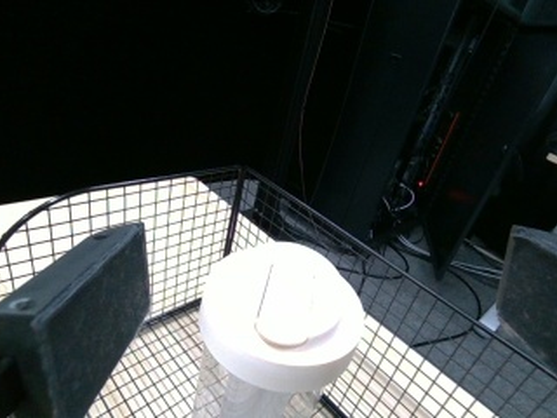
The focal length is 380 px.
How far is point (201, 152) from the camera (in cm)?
147.7
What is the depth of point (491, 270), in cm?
194.2
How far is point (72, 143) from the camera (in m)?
1.118
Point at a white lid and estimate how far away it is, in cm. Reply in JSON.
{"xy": [281, 316], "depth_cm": 16.9}
